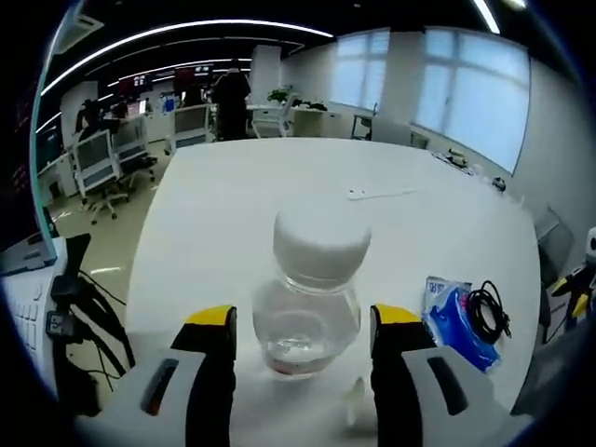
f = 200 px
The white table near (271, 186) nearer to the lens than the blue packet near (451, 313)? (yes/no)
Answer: No
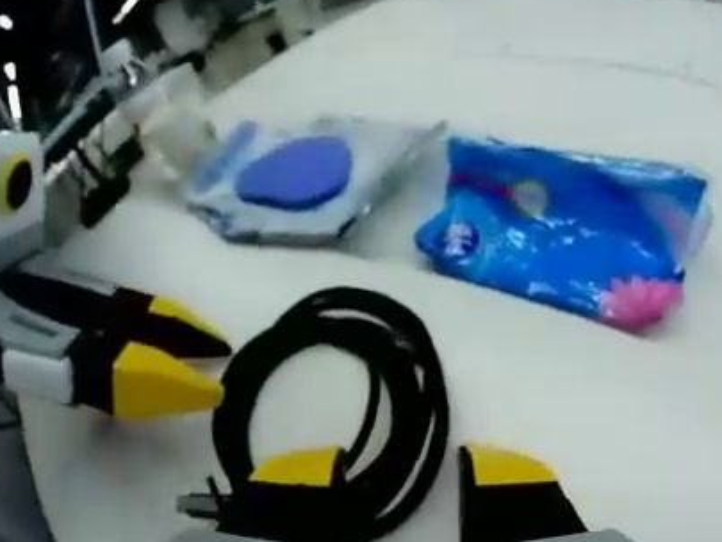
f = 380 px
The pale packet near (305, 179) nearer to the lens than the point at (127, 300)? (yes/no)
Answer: No
